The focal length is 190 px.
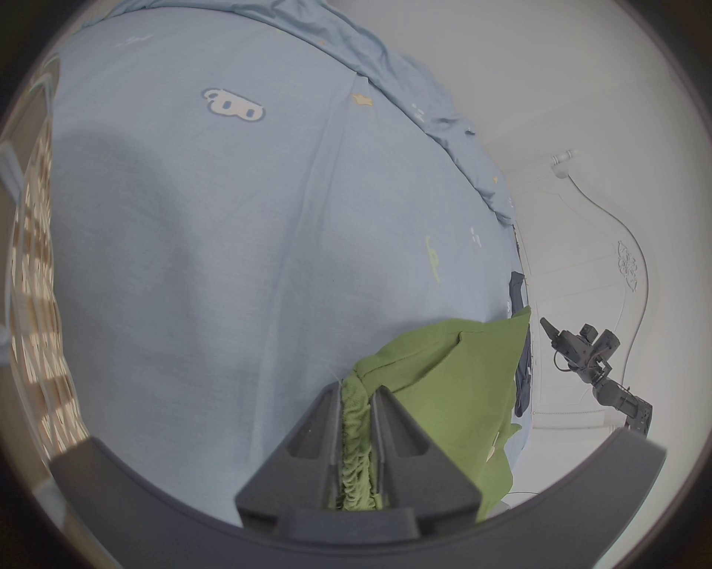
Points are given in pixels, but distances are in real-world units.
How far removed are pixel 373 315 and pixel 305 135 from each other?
0.488 ft

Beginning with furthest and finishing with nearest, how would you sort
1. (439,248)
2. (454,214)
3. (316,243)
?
(454,214) > (439,248) > (316,243)

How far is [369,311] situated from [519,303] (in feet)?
2.08

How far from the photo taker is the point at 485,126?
1015mm

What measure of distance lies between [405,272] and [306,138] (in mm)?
137

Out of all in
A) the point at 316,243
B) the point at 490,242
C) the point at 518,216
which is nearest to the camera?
the point at 316,243

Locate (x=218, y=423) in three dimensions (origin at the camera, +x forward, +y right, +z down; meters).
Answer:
(0.061, -0.060, 0.060)

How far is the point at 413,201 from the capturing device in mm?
201

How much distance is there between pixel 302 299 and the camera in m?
0.10

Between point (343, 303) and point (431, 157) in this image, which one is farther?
point (431, 157)

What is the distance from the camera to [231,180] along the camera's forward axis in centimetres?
8.7

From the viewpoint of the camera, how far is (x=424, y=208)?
8.42 inches

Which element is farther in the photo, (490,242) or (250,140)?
(490,242)

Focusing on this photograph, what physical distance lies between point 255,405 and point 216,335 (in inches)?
1.41

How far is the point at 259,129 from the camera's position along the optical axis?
102 millimetres

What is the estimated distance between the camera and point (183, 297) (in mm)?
66

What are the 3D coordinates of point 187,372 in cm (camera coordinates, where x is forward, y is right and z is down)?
(6.0, -7.1, 3.7)

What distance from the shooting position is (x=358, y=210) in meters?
0.14

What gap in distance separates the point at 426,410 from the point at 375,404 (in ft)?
0.30

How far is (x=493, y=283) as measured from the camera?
342 millimetres

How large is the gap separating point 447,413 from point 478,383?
0.07 metres

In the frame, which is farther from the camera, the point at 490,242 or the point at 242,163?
the point at 490,242

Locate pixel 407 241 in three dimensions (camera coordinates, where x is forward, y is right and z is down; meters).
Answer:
(0.175, 0.048, -0.041)
